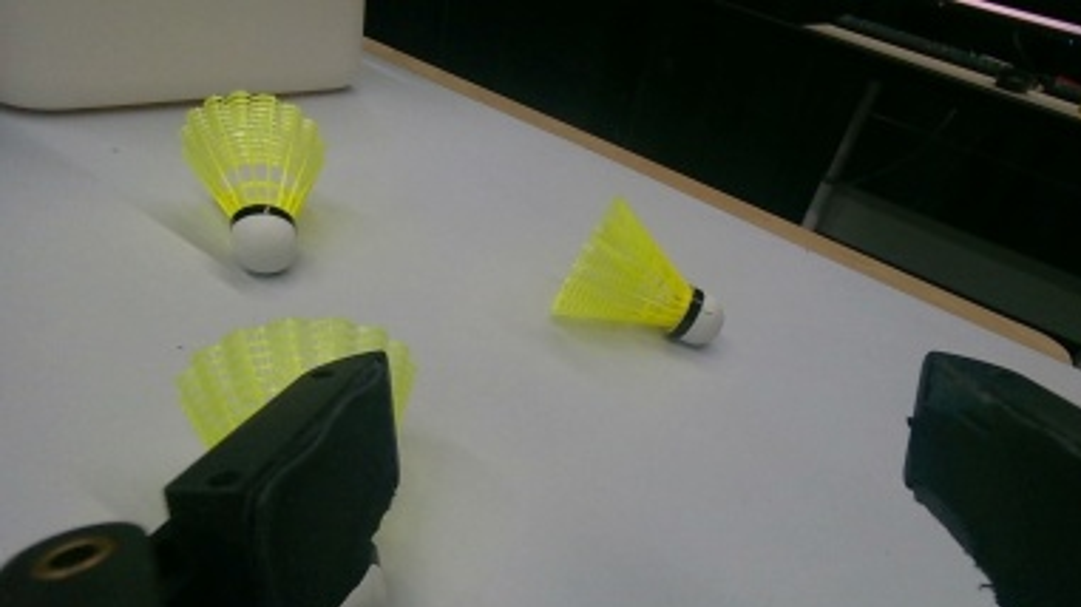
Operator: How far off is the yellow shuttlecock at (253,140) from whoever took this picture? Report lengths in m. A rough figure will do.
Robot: Roughly 0.28m from the viewpoint.
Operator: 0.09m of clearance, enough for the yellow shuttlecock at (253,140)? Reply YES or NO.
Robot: YES
